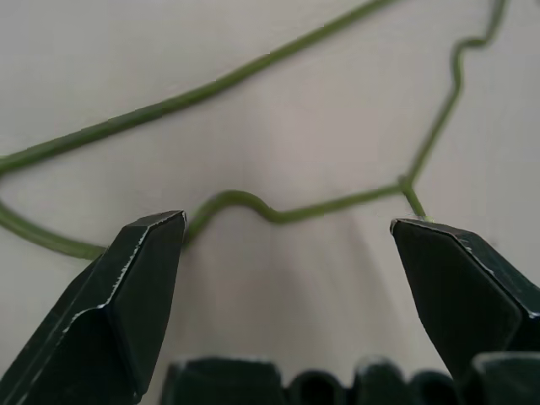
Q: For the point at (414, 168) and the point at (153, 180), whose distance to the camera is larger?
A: the point at (414, 168)
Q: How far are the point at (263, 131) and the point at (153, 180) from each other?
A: 45 mm
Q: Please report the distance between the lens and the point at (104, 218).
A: 101 mm
